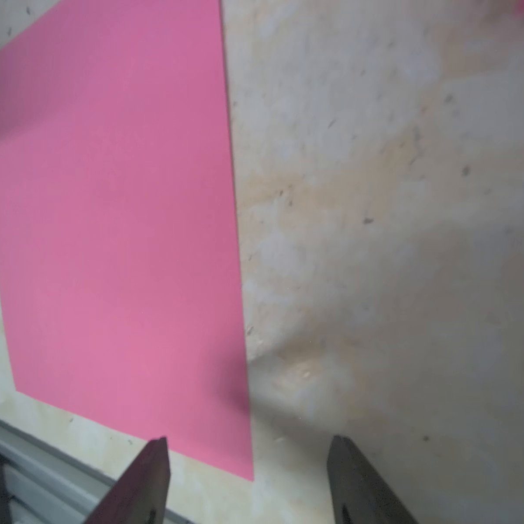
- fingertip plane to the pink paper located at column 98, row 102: 8 centimetres
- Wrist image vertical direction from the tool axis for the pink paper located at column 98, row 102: up
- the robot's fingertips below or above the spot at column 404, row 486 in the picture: above
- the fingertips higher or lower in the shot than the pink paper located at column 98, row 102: lower
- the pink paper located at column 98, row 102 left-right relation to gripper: left
